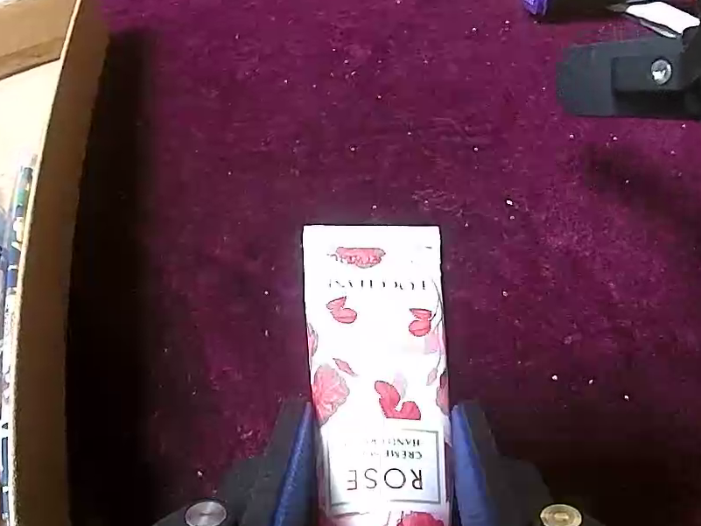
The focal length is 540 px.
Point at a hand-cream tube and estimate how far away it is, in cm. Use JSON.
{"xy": [378, 415], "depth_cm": 11.2}
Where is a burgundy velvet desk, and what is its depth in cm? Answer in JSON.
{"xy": [299, 90], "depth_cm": 18.0}
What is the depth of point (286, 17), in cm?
20.1
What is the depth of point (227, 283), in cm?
14.4
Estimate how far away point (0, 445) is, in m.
0.11
